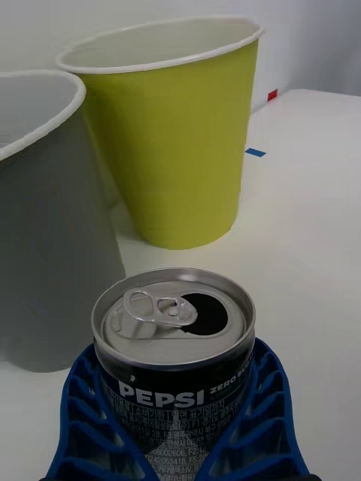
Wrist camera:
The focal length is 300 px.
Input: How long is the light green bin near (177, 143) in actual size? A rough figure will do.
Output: Approximately 0.26 metres
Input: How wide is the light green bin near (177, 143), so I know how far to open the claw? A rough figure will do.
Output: Approximately 0.18 metres
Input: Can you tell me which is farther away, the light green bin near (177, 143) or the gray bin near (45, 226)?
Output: The light green bin
